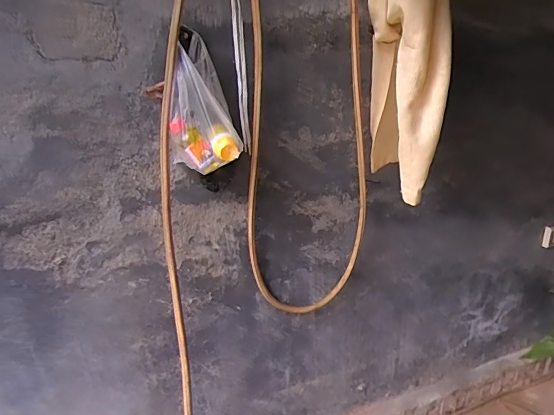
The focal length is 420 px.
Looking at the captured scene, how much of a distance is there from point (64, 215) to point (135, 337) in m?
0.395

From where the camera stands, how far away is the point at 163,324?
3.760ft

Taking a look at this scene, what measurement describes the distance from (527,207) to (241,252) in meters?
1.060

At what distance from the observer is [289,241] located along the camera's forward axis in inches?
46.93

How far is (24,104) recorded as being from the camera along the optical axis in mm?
859

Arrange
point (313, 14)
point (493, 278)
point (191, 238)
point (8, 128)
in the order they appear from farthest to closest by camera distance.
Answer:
point (493, 278), point (191, 238), point (313, 14), point (8, 128)

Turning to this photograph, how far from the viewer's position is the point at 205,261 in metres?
1.113

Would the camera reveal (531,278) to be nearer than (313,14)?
No

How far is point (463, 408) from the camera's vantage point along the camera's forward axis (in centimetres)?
172.0

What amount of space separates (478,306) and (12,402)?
1551 mm

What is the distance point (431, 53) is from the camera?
0.930 meters

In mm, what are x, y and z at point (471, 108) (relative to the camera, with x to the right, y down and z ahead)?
(572, -292, 1230)

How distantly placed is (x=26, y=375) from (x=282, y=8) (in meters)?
1.085

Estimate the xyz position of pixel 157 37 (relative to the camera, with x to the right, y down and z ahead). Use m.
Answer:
(-0.249, -0.353, 0.868)

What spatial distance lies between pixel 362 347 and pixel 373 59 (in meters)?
0.951

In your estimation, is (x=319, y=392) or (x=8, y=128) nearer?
(x=8, y=128)

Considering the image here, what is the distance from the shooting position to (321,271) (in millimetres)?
1279

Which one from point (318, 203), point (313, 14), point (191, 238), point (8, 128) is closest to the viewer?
point (8, 128)

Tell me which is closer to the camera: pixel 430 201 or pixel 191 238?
pixel 191 238

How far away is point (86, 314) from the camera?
3.459 ft

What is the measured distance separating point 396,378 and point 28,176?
1.387m

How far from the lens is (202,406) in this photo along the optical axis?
126.9cm

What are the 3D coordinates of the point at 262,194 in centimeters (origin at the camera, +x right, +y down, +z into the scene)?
(-3.9, -3.5, 110.4)
